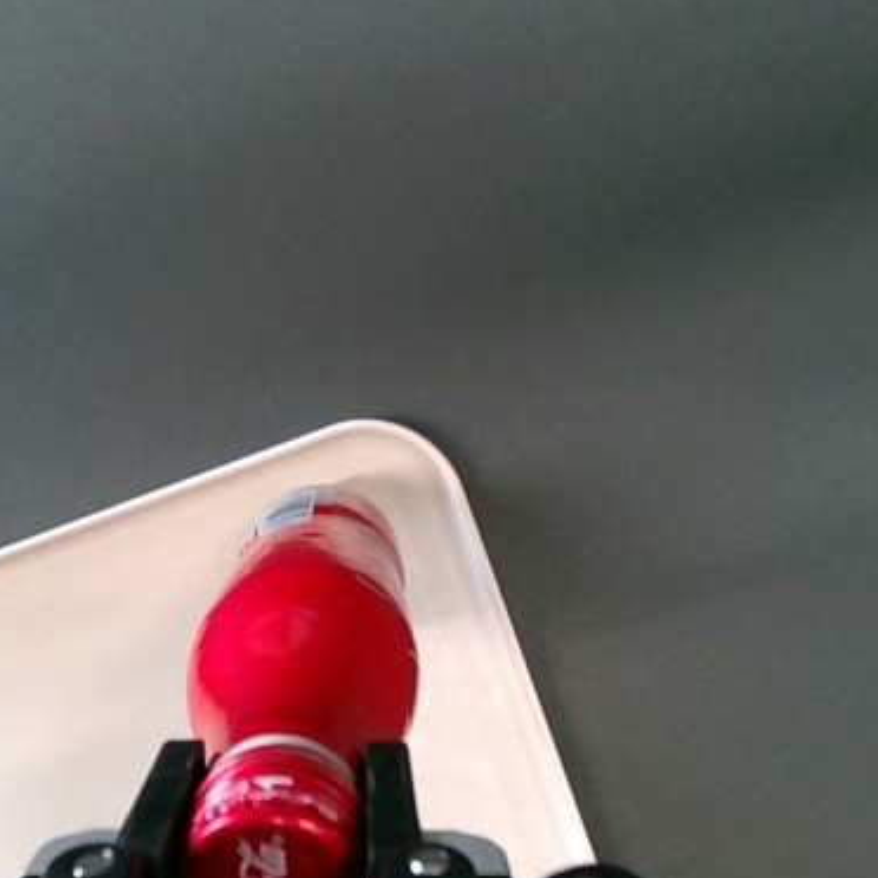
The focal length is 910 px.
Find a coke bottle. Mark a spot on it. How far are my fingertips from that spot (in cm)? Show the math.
Where the fingertips would meet: pixel (272, 793), depth ≈ 15.5 cm
Coke bottle: pixel (305, 662), depth ≈ 16.3 cm
Ahead = object depth - fingertip depth = 16.3 - 15.5 = 0.8 cm
Right of the fingertips ≈ 0.5 cm
Down from the fingertips ≈ -2.1 cm
Total distance = √(ahead² + right² + down²) = √(0.8² + 0.5² + (-2.1)²) = 2.3 cm
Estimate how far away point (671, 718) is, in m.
0.314
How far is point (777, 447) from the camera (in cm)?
30.3
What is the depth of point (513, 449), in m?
0.312
